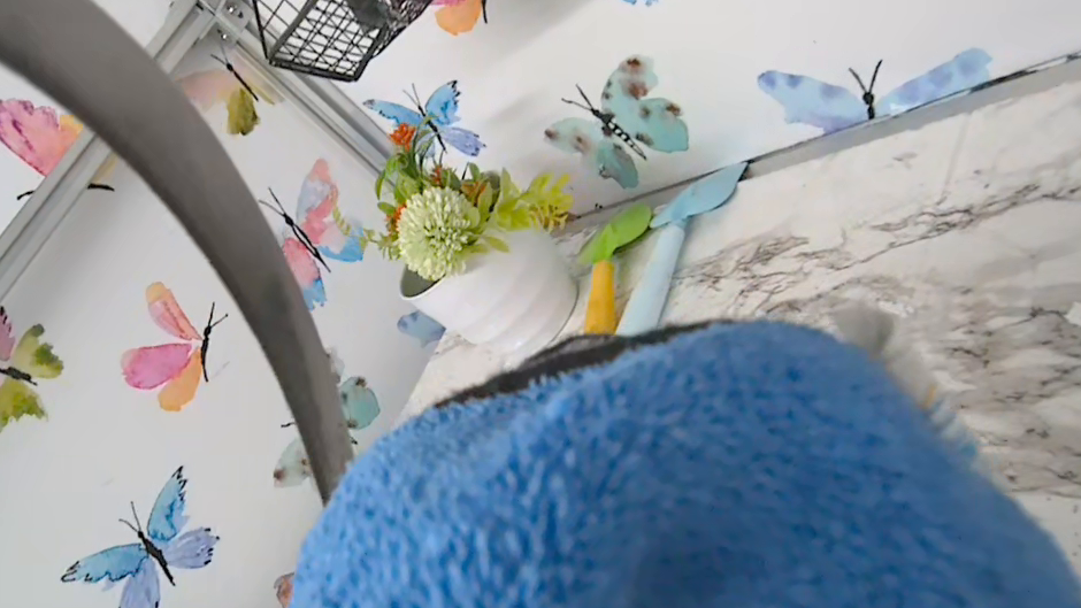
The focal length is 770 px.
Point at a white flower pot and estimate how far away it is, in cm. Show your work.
Pixel: (504, 302)
Endpoints: (456, 334), (564, 263)
Size in the image = sqrt((564 - 456)**2 + (334 - 263)**2) = 129 px
True size ~ 10.7 cm
Distance from the camera = focal length * true size / size in the image = 770 * 10.7 / 129 = 63.9 cm
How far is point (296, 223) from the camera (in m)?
0.840
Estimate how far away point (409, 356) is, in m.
0.900
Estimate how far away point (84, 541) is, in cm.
73.5
